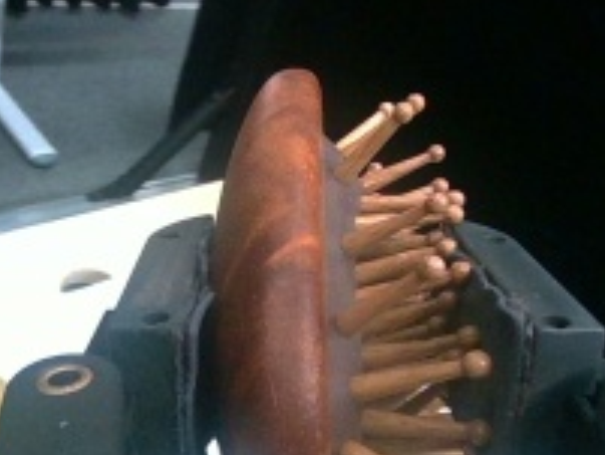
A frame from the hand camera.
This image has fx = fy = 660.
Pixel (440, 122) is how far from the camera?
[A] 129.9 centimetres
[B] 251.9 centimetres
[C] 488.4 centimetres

[A] 129.9 centimetres

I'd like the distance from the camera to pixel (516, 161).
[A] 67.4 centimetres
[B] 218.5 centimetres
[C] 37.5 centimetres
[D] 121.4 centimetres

[D] 121.4 centimetres

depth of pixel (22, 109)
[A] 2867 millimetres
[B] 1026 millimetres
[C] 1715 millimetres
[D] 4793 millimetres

[C] 1715 millimetres

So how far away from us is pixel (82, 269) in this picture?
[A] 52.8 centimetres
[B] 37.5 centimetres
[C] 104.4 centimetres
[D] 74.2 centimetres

[A] 52.8 centimetres

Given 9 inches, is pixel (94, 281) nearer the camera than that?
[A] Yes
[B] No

[B] No

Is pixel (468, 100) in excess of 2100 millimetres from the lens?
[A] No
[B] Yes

[A] No

